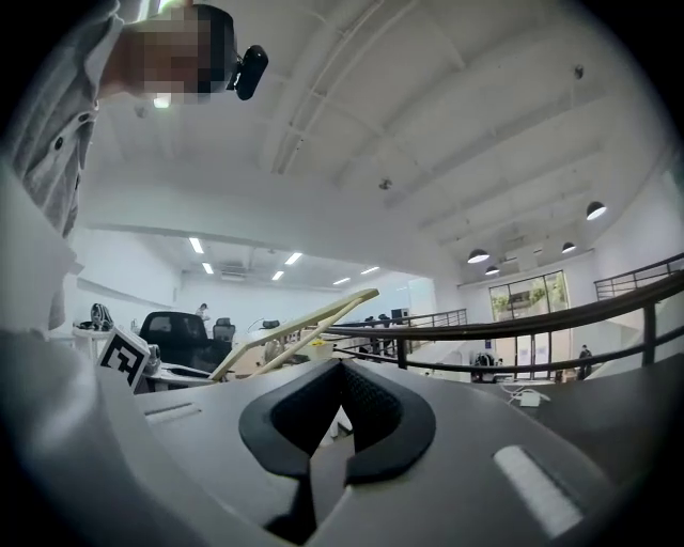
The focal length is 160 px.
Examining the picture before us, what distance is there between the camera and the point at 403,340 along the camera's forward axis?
1040 millimetres

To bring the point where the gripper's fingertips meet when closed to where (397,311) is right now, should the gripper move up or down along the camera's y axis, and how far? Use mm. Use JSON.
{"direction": "down", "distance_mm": 894}

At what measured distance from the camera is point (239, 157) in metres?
1.95

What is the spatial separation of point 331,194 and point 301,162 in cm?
81.5

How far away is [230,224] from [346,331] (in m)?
1.99

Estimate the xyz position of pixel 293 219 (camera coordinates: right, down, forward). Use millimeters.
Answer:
(-770, -938, 2403)

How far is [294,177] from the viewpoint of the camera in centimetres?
251.1

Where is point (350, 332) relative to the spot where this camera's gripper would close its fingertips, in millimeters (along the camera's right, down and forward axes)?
(78, 443, 1339)

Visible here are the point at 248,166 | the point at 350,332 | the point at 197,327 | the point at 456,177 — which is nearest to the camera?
the point at 197,327

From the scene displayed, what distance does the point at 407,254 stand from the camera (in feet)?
13.60

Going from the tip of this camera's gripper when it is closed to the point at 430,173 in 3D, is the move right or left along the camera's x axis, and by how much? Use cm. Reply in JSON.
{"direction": "right", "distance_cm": 180.5}

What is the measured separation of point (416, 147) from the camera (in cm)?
222.2

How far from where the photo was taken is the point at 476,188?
9.469ft

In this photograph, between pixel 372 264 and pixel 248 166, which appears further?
pixel 372 264

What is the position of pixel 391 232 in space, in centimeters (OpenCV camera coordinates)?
(124.0, -117.2, 387.6)

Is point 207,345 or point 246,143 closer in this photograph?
point 207,345

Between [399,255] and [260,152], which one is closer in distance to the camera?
[260,152]

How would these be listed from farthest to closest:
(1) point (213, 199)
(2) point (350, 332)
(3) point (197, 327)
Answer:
1. (1) point (213, 199)
2. (2) point (350, 332)
3. (3) point (197, 327)

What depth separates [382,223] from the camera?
368.7 cm

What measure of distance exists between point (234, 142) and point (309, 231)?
1.81 meters

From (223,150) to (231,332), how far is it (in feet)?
10.59

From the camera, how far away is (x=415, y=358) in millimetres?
3276

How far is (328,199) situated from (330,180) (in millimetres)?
467

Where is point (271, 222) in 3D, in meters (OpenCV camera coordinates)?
(-1.031, -0.827, 2.193)

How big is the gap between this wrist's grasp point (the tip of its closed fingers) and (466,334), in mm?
947

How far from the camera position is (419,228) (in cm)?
459.4

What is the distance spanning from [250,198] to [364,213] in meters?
2.30
